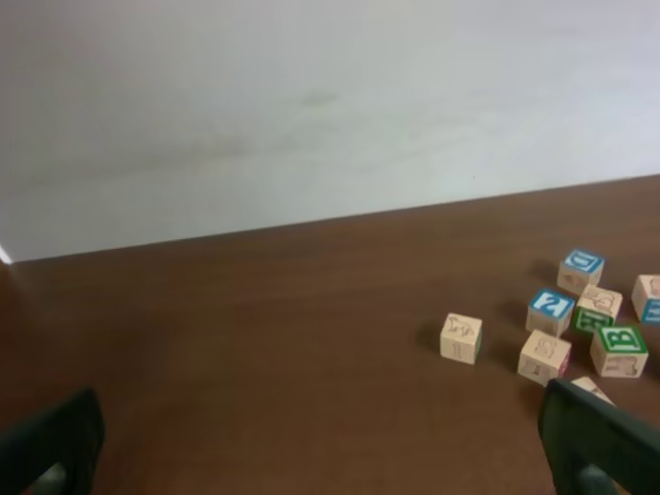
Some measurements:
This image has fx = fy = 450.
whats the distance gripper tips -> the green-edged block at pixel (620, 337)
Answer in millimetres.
approximately 363 mm

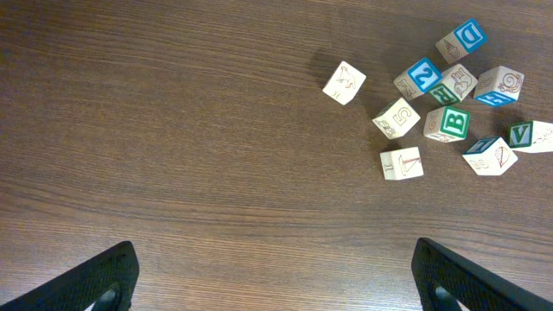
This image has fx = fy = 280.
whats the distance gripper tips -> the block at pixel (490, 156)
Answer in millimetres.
approximately 307 mm

